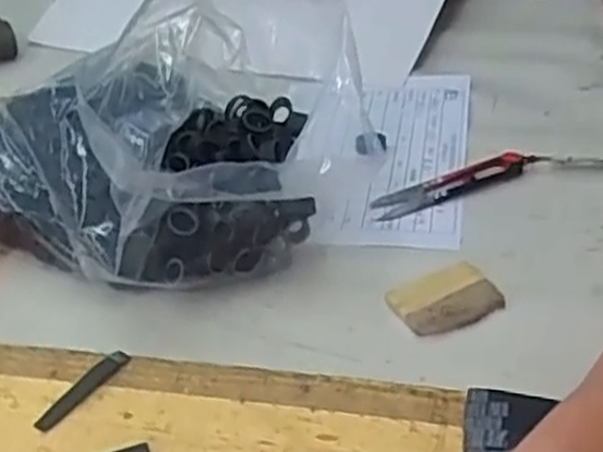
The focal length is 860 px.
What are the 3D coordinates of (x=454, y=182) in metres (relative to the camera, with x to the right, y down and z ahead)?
(0.099, -0.028, 0.564)

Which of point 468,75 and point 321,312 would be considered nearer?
point 321,312

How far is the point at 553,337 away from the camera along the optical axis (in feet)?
1.49

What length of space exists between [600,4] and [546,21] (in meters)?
0.09

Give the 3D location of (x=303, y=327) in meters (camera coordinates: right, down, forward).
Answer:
(0.001, 0.055, 0.465)

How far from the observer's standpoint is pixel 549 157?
58.4 cm

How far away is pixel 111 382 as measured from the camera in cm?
42.6

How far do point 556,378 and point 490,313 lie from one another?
0.06 m

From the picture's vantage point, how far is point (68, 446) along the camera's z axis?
1.297 feet

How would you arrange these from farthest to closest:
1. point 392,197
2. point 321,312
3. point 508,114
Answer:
point 508,114 > point 392,197 > point 321,312

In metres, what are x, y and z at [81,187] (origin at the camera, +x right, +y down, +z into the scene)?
(-0.128, -0.022, 0.490)

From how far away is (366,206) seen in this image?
554 millimetres

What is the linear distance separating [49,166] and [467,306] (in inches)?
10.26

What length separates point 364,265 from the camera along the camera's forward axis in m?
0.51

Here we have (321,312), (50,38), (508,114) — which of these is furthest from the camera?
(50,38)

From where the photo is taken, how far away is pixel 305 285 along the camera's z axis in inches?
19.56

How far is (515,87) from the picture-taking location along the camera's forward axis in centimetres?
67.5

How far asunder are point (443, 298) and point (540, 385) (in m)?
0.07

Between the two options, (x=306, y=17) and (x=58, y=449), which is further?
(x=306, y=17)

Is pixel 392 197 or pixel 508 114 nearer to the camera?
pixel 392 197

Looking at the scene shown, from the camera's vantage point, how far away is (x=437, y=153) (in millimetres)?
602

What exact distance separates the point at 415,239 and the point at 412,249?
0.038ft

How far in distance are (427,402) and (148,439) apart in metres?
0.13
